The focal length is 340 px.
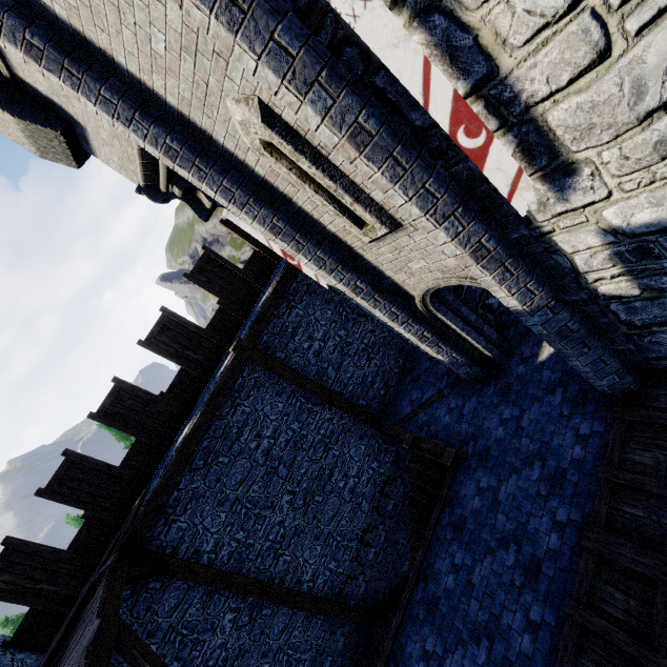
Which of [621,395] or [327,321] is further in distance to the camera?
[327,321]

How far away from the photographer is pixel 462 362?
787 cm

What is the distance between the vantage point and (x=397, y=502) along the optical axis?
1076 cm

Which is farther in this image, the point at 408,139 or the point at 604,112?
the point at 408,139

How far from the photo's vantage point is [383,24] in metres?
2.65

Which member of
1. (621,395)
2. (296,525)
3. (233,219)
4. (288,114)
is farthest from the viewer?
(296,525)

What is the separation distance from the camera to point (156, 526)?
7761 mm

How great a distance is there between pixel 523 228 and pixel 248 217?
428 cm

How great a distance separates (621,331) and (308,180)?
518 cm

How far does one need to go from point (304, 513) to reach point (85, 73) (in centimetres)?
1020

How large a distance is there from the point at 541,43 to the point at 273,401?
27.3 ft

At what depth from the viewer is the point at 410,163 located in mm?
3553

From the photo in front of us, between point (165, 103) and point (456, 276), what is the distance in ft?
17.1

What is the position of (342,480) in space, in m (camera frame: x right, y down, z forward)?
(0.26, 4.34, 9.93)

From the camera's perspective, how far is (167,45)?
161 inches

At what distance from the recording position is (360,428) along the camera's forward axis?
1027 centimetres

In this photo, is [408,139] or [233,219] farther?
[233,219]

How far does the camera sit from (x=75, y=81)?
15.8ft

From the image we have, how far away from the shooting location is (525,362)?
7494 millimetres

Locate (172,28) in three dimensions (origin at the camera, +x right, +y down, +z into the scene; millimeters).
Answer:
(-1839, -3463, 3848)

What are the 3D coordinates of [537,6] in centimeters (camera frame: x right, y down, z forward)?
(143, -230, 237)

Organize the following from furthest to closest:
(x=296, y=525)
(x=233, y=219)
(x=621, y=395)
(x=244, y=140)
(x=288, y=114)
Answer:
1. (x=296, y=525)
2. (x=233, y=219)
3. (x=621, y=395)
4. (x=244, y=140)
5. (x=288, y=114)

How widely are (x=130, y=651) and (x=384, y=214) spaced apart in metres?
7.77
